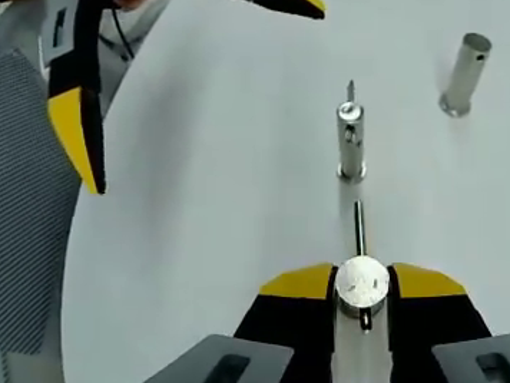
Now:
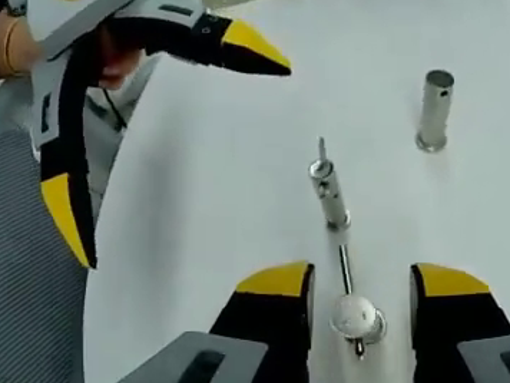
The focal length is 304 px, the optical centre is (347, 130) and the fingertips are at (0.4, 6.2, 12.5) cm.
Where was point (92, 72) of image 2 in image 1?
out of view
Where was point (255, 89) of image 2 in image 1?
[281, 30]
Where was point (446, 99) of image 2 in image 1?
[479, 64]
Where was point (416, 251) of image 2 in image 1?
[430, 217]
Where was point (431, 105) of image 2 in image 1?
[464, 68]
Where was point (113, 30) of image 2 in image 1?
out of view
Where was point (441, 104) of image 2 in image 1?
[473, 68]
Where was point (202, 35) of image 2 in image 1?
out of view
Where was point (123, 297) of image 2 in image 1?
[118, 234]
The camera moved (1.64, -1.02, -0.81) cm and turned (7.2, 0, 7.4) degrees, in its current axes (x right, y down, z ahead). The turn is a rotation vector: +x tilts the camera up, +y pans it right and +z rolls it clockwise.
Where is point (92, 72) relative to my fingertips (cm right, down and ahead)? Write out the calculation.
In image 1: out of view, so can't triangulate
Depth by eye ≈ 15.8 cm
Right of the camera ≈ -18.5 cm
Down from the camera ≈ -4.2 cm
From the fingertips = (right, down, depth) − fingertips = (-18.5, -4.2, 15.8) − (0.4, 6.2, 12.5) = (-18.9, -10.4, 3.3) cm
Would the fingertips close on that exact spot? no
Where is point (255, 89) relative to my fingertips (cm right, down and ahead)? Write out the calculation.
In image 1: (281, 30)
Lens distortion: too large to triangulate
Depth by eye ≈ 30.5 cm
Right of the camera ≈ -9.6 cm
Down from the camera ≈ -4.3 cm
From the fingertips = (right, down, depth) − fingertips = (-9.6, -4.3, 30.5) − (0.4, 6.2, 12.5) = (-10.0, -10.5, 18.0) cm
Would the fingertips close on that exact spot? no
